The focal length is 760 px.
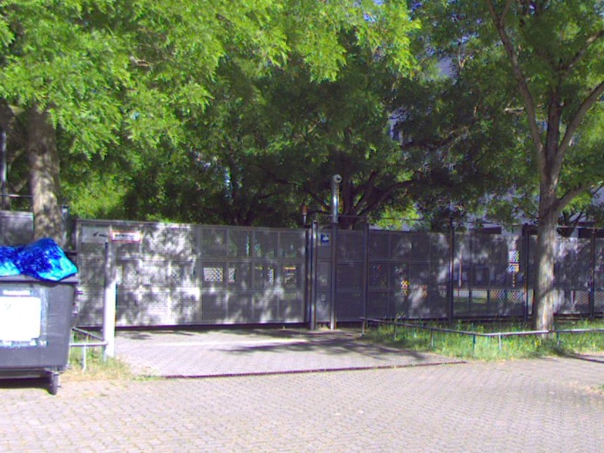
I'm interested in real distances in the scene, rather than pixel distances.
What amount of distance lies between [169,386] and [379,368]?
119 inches

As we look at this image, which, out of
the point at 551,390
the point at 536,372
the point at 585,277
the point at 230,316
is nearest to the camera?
the point at 551,390

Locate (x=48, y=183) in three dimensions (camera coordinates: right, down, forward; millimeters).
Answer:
(-3188, -512, 10001)

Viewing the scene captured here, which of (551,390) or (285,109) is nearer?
(551,390)

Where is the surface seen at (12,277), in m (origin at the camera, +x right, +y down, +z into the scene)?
(-2.96, 0.51, 8.09)

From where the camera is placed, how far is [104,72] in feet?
22.8

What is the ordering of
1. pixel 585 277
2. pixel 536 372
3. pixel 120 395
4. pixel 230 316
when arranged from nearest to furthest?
pixel 120 395
pixel 536 372
pixel 230 316
pixel 585 277

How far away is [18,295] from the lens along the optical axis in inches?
323

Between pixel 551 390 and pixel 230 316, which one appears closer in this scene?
pixel 551 390

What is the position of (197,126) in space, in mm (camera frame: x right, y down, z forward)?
(-2647, -2445, 20066)

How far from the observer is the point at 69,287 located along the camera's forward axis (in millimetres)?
8572

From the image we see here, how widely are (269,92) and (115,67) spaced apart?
387 inches

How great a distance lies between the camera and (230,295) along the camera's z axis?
16.5 meters

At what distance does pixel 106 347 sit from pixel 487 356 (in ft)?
19.0

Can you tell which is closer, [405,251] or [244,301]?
[244,301]

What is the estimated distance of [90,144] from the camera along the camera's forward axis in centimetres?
688

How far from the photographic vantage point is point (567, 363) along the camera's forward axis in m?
11.1

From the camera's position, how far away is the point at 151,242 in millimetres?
15888

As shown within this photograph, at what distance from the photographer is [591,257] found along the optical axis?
69.7 ft

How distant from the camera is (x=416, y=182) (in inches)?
810

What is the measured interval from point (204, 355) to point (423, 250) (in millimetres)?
8737

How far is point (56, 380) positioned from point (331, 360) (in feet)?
12.6

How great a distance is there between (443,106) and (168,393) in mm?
12513
